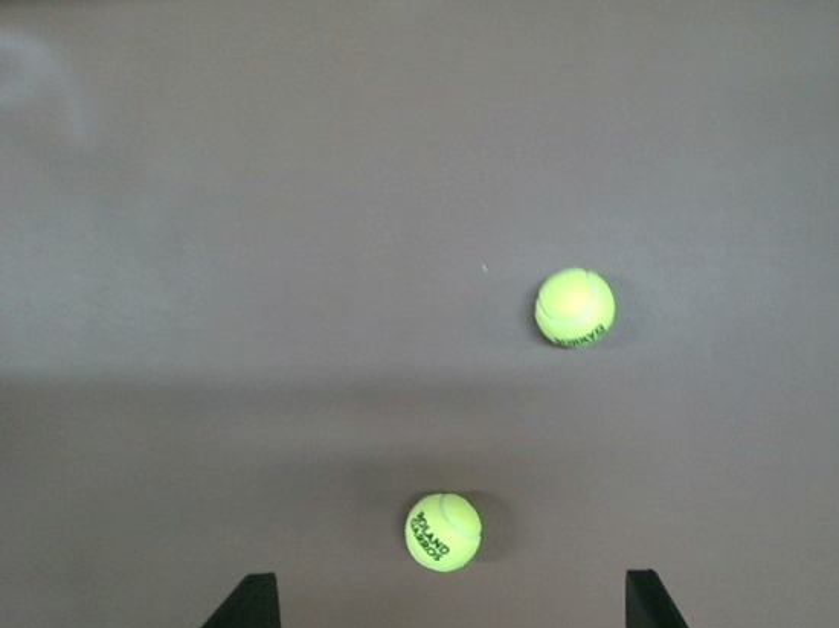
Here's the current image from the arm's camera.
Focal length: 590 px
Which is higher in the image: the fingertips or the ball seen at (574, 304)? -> In the image, the ball seen at (574, 304) appears higher than the fingertips.
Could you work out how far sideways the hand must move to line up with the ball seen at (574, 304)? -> With respect to the gripper tips, the lateral displacement of the ball seen at (574, 304) is 3.2 in to the right.
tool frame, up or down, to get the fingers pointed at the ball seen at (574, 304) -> For pointing at the ball seen at (574, 304), the required vertical shift in the gripper's own frame is up.
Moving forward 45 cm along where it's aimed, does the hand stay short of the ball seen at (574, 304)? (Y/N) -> N
